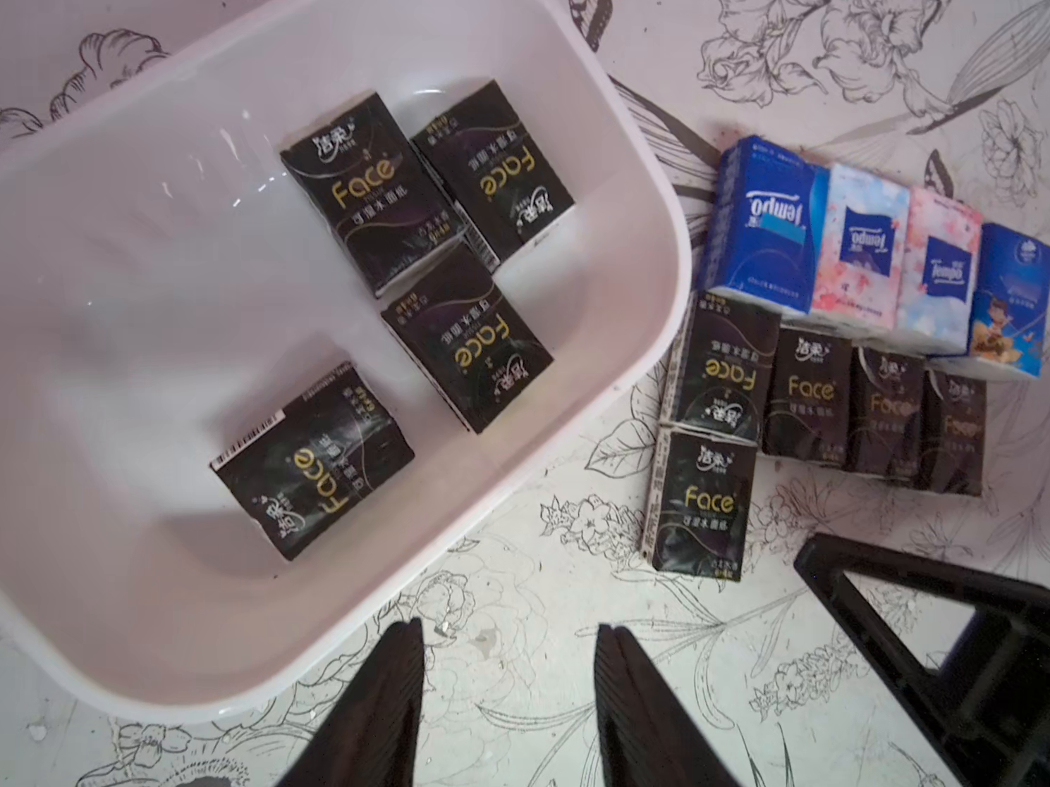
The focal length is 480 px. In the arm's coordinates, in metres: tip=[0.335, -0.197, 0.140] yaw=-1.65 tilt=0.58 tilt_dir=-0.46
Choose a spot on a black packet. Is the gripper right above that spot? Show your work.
Black packet: pixel (330, 447)
Going straight down, the gripper lands at: (446, 517)
Offset right in the image ~ -0.048 m
Offset up in the image ~ 0.032 m
Image right, in the arm's axes = (cos(yaw), sin(yaw)) = (cos(-1.65), sin(-1.65)) = (-0.079, -0.997)
Image up, in the arm's axes = (-sin(yaw), cos(yaw)) = (0.997, -0.079)
Move = offset right * image right + offset up * image up = -0.048 * (-0.079, -0.997) + 0.032 * (0.997, -0.079) = (0.036, 0.045) m
Goal = tip + move = (0.335, -0.197) + (0.036, 0.045) = (0.371, -0.152) m
Length of the move = sqrt(0.036**2 + 0.045**2) = 0.058 m
Lined up (within 0.02 m)? 0.058 >= 0.02, so no
